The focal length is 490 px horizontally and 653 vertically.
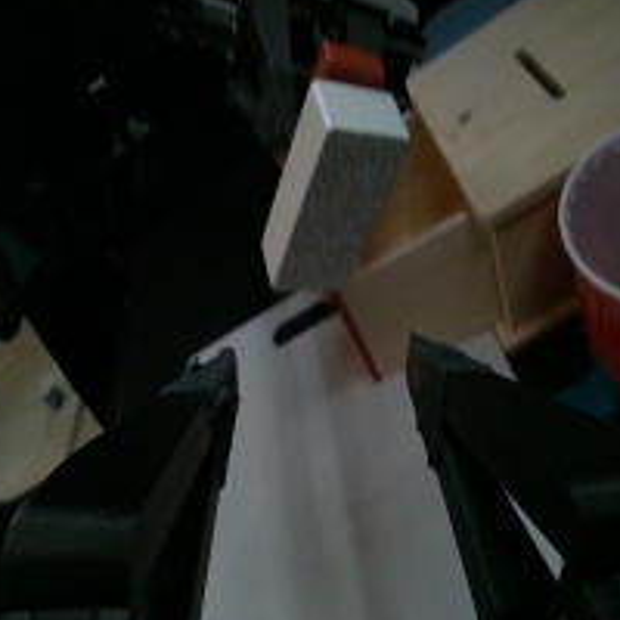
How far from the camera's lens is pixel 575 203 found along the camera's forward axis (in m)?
0.280

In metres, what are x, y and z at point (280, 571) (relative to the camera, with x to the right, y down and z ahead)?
(-0.022, 0.145, 0.357)

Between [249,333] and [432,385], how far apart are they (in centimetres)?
38.6

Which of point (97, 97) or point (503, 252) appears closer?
point (503, 252)

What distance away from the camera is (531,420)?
9.3 cm

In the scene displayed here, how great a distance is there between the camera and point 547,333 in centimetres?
36.1

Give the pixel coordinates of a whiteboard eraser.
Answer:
(336, 175)

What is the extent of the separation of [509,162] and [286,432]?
23.5 centimetres

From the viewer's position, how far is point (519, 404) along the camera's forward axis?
9.9 cm

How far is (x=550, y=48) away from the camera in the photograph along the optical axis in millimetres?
344

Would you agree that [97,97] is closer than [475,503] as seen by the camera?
No

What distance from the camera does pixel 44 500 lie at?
75 mm

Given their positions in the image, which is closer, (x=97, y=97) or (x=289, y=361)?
(x=289, y=361)

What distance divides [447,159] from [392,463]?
16.8 centimetres

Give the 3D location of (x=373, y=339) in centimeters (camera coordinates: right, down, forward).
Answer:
(4.7, 1.7, 36.6)

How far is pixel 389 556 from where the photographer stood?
0.331 m

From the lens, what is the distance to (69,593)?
2.72 inches

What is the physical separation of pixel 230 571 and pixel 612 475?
0.344 m
